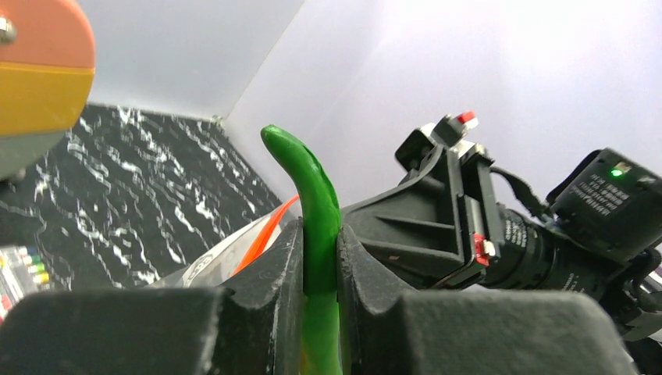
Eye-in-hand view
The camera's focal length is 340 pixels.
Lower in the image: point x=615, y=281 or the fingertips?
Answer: Point x=615, y=281
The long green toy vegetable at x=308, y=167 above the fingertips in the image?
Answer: Yes
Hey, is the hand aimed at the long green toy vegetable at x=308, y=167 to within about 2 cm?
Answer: No
